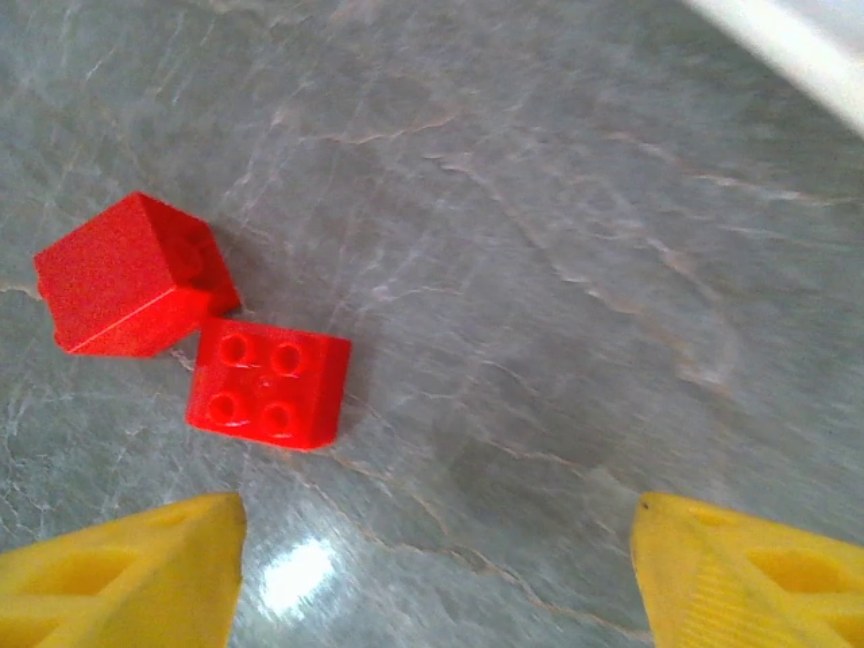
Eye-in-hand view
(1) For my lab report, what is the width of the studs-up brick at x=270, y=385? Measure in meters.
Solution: ~0.043 m.
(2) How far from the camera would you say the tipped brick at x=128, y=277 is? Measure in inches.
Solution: ~5.6 in.
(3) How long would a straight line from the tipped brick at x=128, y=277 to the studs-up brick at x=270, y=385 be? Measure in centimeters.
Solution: ~4.8 cm.
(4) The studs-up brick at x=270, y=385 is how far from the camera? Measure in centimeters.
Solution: ~14.4 cm.
